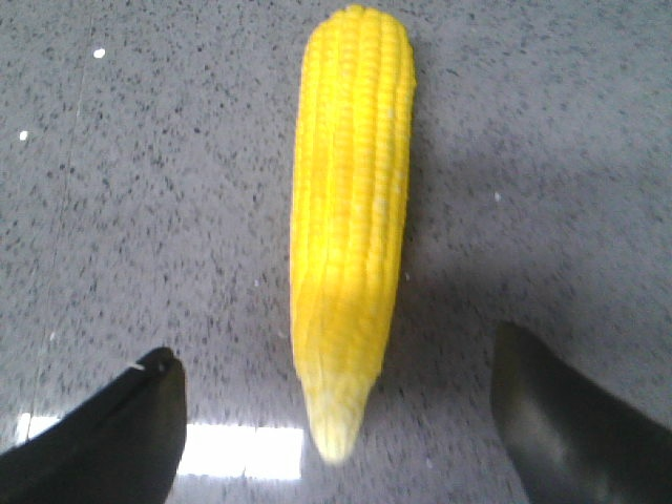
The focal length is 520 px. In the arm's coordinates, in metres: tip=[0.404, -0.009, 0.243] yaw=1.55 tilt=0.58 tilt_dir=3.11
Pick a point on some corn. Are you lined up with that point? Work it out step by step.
Corn: at (351, 209)
Going straight down, the gripper lands at: (344, 371)
Error right in the picture: about 0.004 m
Error up in the picture: about 0.062 m
Picture right, in the arm's axes = (cos(yaw), sin(yaw)) = (cos(1.55), sin(1.55)) = (0.021, 1.000)
Picture up, in the arm's axes = (-sin(yaw), cos(yaw)) = (-1.000, 0.021)
Move = error right * picture right + error up * picture up = 0.004 * (0.021, 1.000) + 0.062 * (-1.000, 0.021) = (-0.062, 0.005) m
Goal = tip + move = (0.404, -0.009) + (-0.062, 0.005) = (0.342, -0.004) m
Length of the move = sqrt((-0.062)^2 + 0.005^2) = 0.062 m
Lined up (within 0.02 m)? 0.062 >= 0.02, so no
